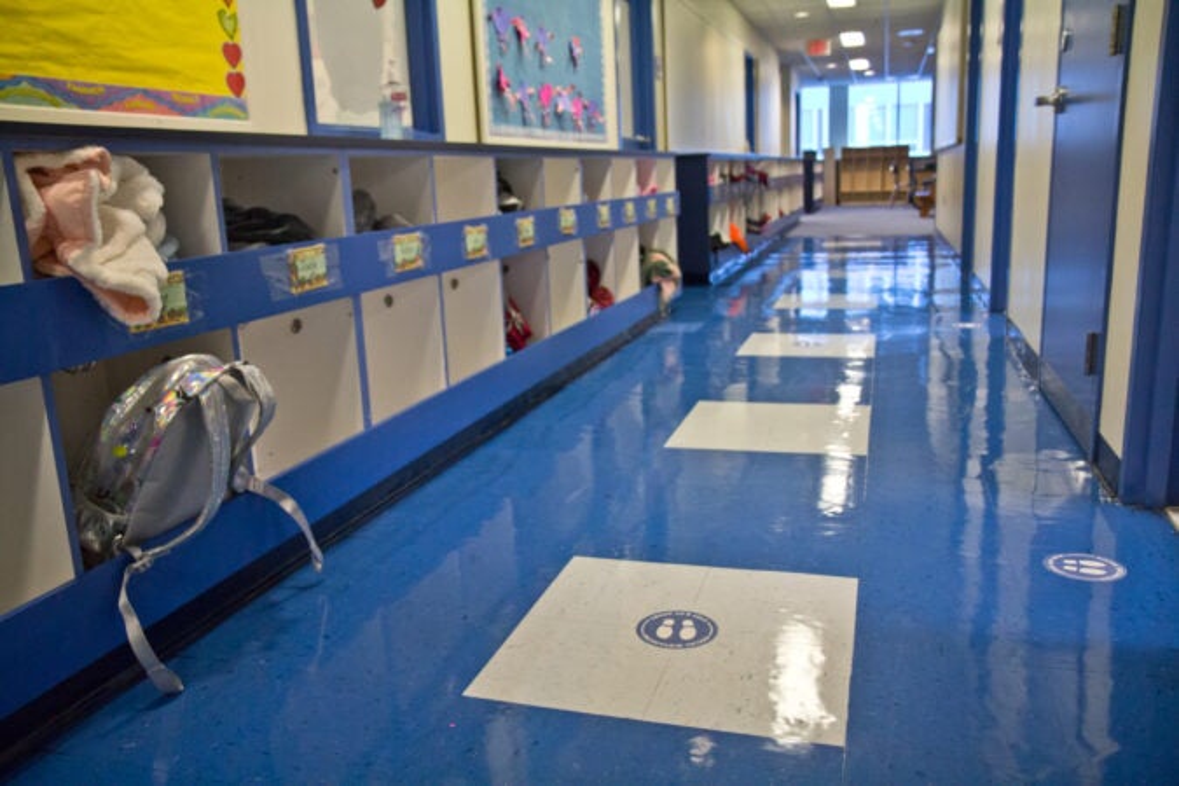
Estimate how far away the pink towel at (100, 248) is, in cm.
170.9
